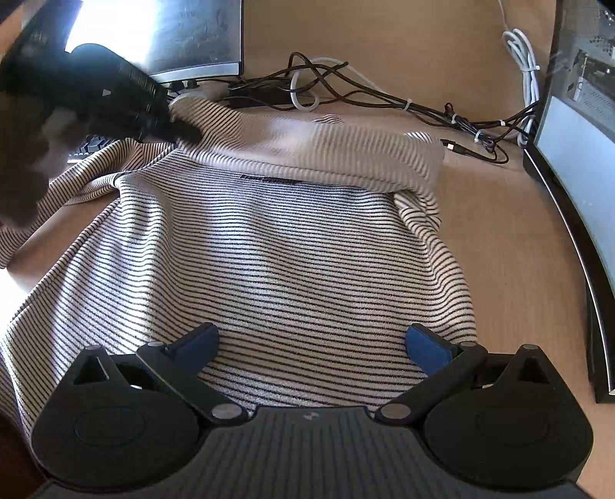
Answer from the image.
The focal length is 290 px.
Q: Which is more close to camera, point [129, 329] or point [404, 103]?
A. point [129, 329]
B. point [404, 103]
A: A
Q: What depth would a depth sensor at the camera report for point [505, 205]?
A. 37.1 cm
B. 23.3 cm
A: B
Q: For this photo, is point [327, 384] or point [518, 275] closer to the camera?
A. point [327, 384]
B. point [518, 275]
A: A
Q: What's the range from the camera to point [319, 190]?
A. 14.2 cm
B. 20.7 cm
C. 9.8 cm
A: B
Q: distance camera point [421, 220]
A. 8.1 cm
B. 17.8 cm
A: B
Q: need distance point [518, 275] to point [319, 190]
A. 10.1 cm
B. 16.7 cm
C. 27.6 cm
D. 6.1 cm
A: B
